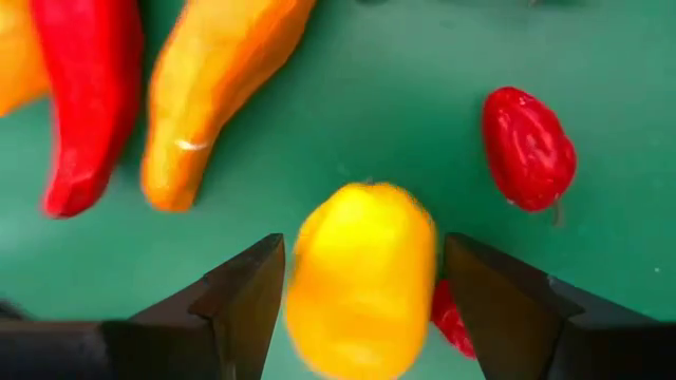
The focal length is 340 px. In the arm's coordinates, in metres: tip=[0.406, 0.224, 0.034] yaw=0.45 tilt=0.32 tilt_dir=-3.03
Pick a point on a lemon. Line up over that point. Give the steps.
Lemon: at (360, 280)
Where the gripper would land: (371, 249)
Gap right in the picture ~ 0.001 m
Gap up in the picture ~ -0.003 m
Picture right, in the arm's axes = (cos(yaw), sin(yaw)) = (cos(0.45), sin(0.45)) = (0.900, 0.435)
Picture up, in the arm's axes = (-sin(yaw), cos(yaw)) = (-0.435, 0.900)
Move = gap right * picture right + gap up * picture up = 0.001 * (0.900, 0.435) + (-0.003) * (-0.435, 0.900) = (0.002, -0.002) m
Target = tip + move = (0.406, 0.224) + (0.002, -0.002) = (0.408, 0.222) m
Distance to move = sqrt(0.002**2 + (-0.002)**2) = 0.003 m
Lined up to begin with (within 0.02 m)? 0.003 < 0.02, so yes
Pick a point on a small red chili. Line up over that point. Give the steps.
Small red chili: at (528, 148)
Where the gripper would land: (371, 249)
Gap right in the picture ~ 0.044 m
Gap up in the picture ~ 0.032 m
Picture right, in the arm's axes = (cos(yaw), sin(yaw)) = (cos(0.45), sin(0.45)) = (0.900, 0.435)
Picture up, in the arm's axes = (-sin(yaw), cos(yaw)) = (-0.435, 0.900)
Move = gap right * picture right + gap up * picture up = 0.044 * (0.900, 0.435) + 0.032 * (-0.435, 0.900) = (0.026, 0.048) m
Target = tip + move = (0.406, 0.224) + (0.026, 0.048) = (0.432, 0.272) m
Distance to move = sqrt(0.026**2 + 0.048**2) = 0.055 m
Lined up to begin with (within 0.02 m)? 0.055 >= 0.02, so no
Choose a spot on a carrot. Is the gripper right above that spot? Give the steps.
Carrot: at (217, 86)
Where the gripper would land: (371, 249)
Gap right in the picture ~ -0.053 m
Gap up in the picture ~ 0.050 m
Picture right, in the arm's axes = (cos(yaw), sin(yaw)) = (cos(0.45), sin(0.45)) = (0.900, 0.435)
Picture up, in the arm's axes = (-sin(yaw), cos(yaw)) = (-0.435, 0.900)
Move = gap right * picture right + gap up * picture up = -0.053 * (0.900, 0.435) + 0.050 * (-0.435, 0.900) = (-0.069, 0.022) m
Target = tip + move = (0.406, 0.224) + (-0.069, 0.022) = (0.337, 0.246) m
Distance to move = sqrt((-0.069)**2 + 0.022**2) = 0.072 m
Lined up (within 0.02 m)? 0.072 >= 0.02, so no
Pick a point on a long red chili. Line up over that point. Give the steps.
Long red chili: at (91, 100)
Where the gripper would land: (371, 249)
Gap right in the picture ~ -0.108 m
Gap up in the picture ~ 0.045 m
Picture right, in the arm's axes = (cos(yaw), sin(yaw)) = (cos(0.45), sin(0.45)) = (0.900, 0.435)
Picture up, in the arm's axes = (-sin(yaw), cos(yaw)) = (-0.435, 0.900)
Move = gap right * picture right + gap up * picture up = -0.108 * (0.900, 0.435) + 0.045 * (-0.435, 0.900) = (-0.117, -0.006) m
Target = tip + move = (0.406, 0.224) + (-0.117, -0.006) = (0.289, 0.218) m
Distance to move = sqrt((-0.117)**2 + (-0.006)**2) = 0.117 m
Lined up to begin with (within 0.02 m)? 0.117 >= 0.02, so no
